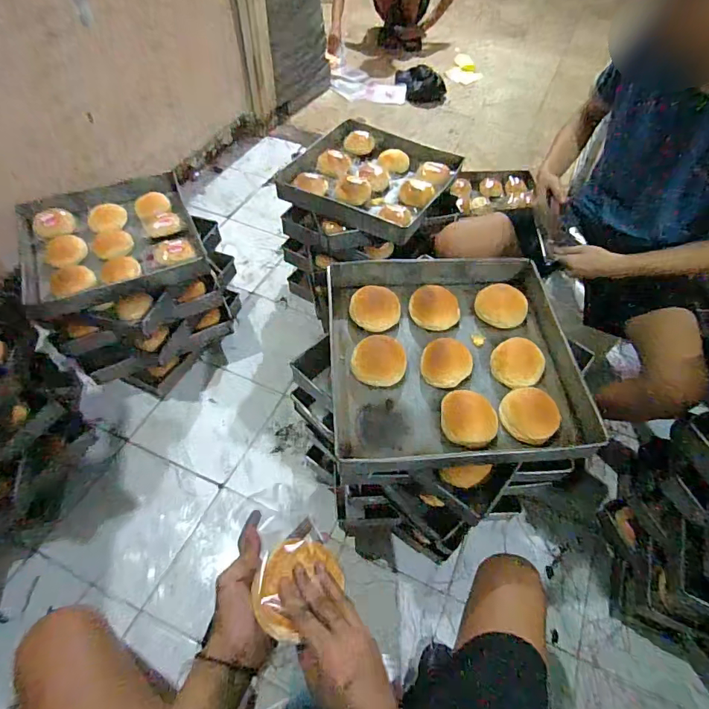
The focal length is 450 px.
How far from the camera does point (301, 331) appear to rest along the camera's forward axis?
1669 millimetres

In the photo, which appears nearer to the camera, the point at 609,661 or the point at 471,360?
the point at 471,360

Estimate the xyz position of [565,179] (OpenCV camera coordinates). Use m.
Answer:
(0.572, -0.473, 1.177)

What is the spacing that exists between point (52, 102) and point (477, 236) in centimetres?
141.1

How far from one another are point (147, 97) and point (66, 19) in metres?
0.38

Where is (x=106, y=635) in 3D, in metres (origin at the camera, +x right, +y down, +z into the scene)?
(-0.318, 0.364, 0.592)

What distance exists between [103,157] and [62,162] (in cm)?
15.6

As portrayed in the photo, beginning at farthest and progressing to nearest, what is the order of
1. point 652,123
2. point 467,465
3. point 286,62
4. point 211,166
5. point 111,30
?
point 286,62
point 211,166
point 111,30
point 652,123
point 467,465

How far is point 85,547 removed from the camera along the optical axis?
3.806 feet

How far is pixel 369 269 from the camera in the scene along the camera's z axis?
35.74 inches

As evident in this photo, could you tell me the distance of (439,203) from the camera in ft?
4.27

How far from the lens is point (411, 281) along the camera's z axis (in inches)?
35.89

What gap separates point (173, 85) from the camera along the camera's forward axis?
1901 millimetres

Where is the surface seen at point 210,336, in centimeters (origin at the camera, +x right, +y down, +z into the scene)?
(-45.2, -5.5, 144.3)

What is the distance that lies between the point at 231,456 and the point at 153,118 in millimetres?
1449

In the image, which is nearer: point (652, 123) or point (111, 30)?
point (652, 123)

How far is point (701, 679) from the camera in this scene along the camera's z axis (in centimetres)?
95.6

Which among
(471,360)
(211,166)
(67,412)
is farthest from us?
(211,166)

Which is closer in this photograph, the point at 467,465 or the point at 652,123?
the point at 467,465

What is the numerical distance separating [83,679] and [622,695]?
3.443 feet

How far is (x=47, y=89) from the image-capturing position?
1.46 meters

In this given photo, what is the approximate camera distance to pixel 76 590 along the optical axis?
1.09 meters

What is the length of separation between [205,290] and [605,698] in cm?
141.9
